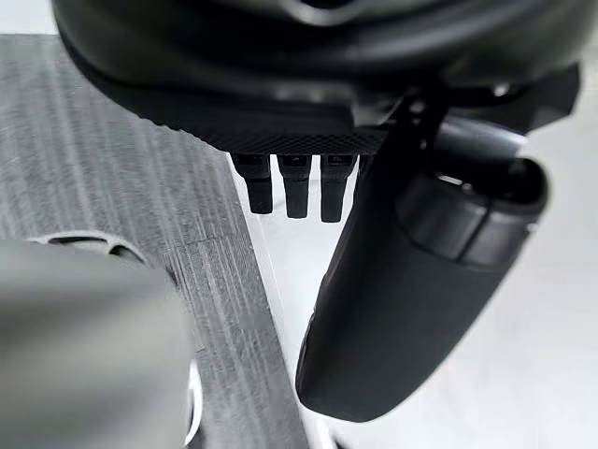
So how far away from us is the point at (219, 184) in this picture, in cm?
61.1

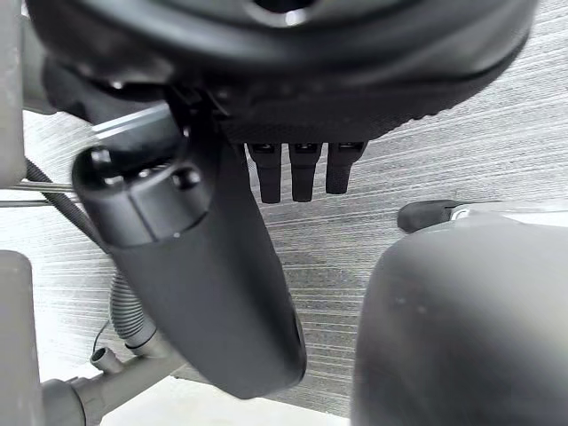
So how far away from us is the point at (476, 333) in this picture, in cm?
8.0

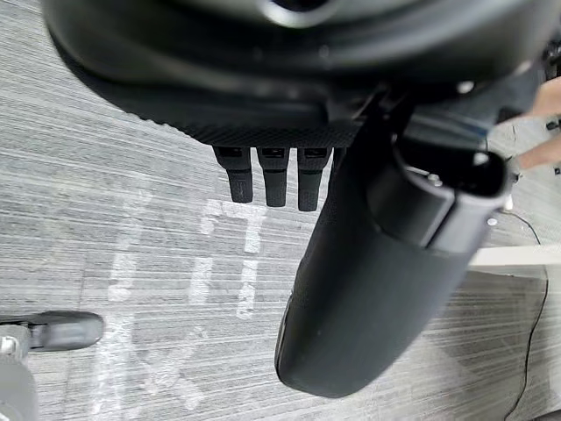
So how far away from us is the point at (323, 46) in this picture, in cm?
4.0

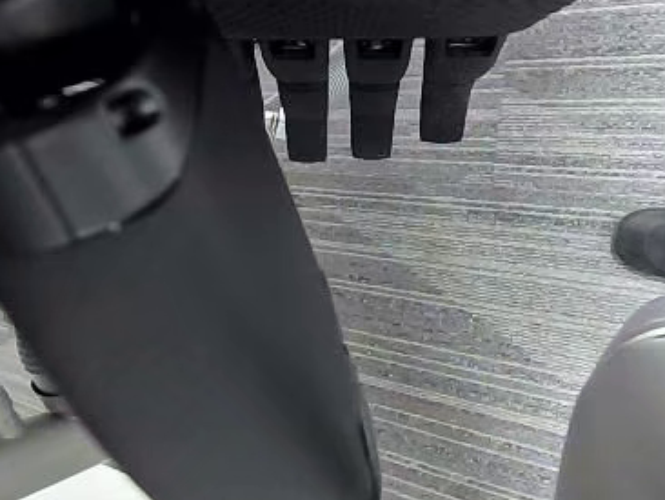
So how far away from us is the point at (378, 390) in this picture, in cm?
68.0

